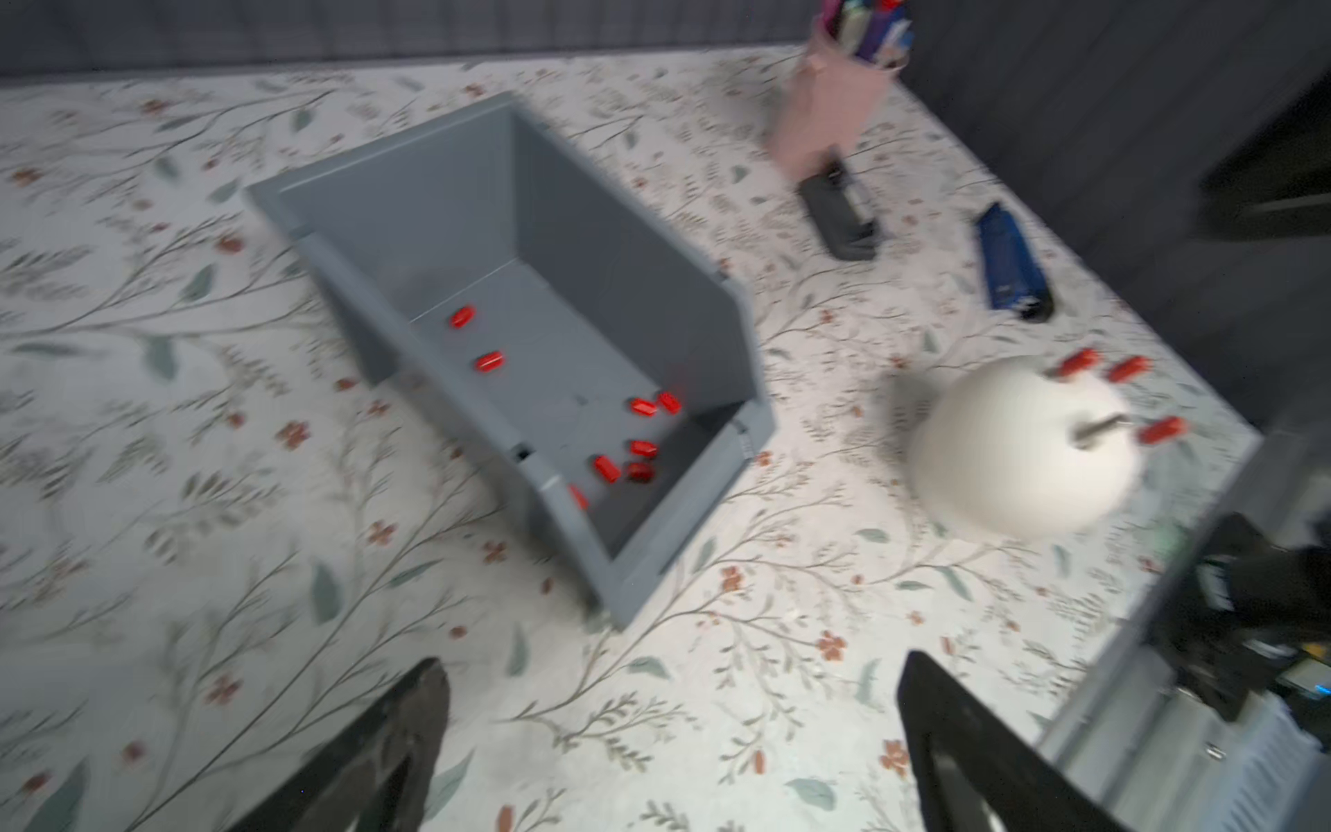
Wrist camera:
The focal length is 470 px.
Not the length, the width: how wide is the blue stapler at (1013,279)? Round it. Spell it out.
Five centimetres.
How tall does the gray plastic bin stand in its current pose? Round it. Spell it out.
Twelve centimetres.
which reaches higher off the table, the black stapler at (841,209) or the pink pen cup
The pink pen cup.
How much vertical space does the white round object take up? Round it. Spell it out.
Twelve centimetres.
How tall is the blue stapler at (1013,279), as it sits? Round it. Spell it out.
Three centimetres.
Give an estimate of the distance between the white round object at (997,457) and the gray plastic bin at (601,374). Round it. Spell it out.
Twenty-seven centimetres.
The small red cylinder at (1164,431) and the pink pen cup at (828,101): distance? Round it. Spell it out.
Thirty-seven centimetres.
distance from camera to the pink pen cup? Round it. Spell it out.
Forty-five centimetres.
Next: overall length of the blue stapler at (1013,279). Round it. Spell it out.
Fourteen centimetres.
